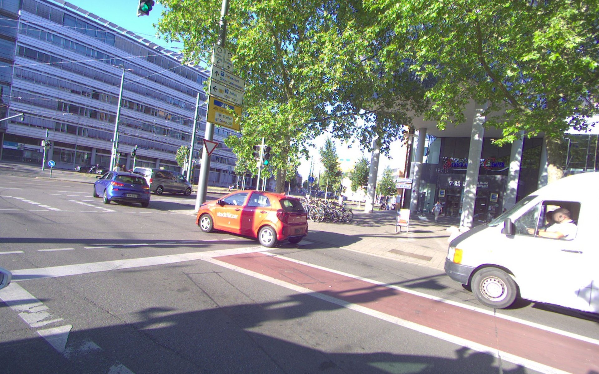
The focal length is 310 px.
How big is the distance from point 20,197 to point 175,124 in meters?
58.5

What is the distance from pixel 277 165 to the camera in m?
15.4

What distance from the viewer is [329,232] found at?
1244 centimetres

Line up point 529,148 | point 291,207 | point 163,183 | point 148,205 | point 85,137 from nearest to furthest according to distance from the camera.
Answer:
point 291,207 → point 148,205 → point 163,183 → point 529,148 → point 85,137

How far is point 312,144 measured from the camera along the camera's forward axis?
1594 centimetres

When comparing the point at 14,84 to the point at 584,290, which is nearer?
the point at 584,290

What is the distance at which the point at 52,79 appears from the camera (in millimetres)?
48882

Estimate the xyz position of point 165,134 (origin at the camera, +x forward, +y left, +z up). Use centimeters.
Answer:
(6470, 2848, 1236)

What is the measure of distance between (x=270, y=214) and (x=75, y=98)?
58.7 metres

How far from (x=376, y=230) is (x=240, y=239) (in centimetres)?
976

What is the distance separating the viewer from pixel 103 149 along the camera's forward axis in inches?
2182

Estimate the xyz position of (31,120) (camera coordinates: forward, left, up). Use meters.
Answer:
(47.47, 41.56, 11.14)

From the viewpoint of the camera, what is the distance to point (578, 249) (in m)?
4.90

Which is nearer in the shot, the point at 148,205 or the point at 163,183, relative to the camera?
the point at 148,205

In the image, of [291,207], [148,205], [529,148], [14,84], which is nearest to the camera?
[291,207]

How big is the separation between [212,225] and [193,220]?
3177 millimetres

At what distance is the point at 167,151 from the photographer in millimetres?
65663

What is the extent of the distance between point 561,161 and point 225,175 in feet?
230

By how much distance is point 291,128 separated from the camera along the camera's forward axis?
15734mm

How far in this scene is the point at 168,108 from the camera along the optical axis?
6453cm

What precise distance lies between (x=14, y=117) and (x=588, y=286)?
6410 centimetres

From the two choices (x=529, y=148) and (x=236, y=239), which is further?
(x=529, y=148)

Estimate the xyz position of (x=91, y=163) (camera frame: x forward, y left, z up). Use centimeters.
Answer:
(5455, 3716, 552)
